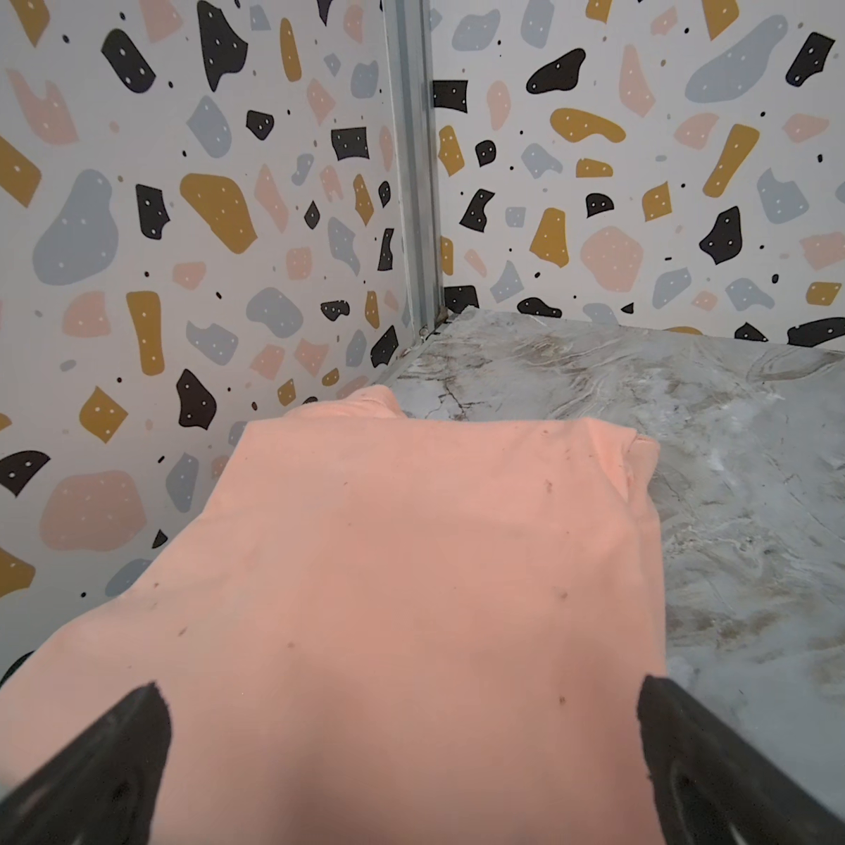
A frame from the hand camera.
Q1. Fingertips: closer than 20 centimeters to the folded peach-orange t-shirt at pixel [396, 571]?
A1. yes

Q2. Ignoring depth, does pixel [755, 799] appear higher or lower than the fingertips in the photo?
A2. lower

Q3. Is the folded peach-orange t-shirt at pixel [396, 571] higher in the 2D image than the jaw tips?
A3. yes

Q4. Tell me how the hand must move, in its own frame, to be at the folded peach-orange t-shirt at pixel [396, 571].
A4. 0.1 centimeters to the left, 4.2 centimeters down, 8.8 centimeters forward

